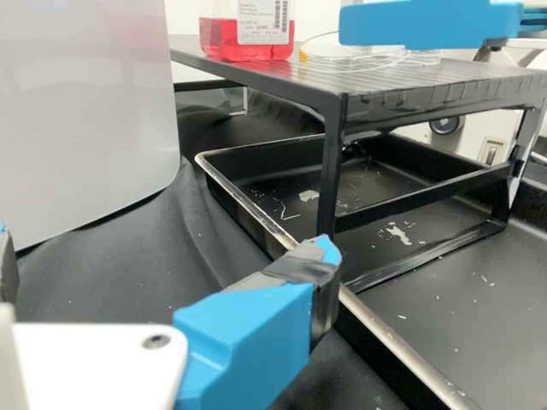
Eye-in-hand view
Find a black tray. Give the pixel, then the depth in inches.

x=257, y=214, 13.1 inches

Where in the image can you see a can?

not visible

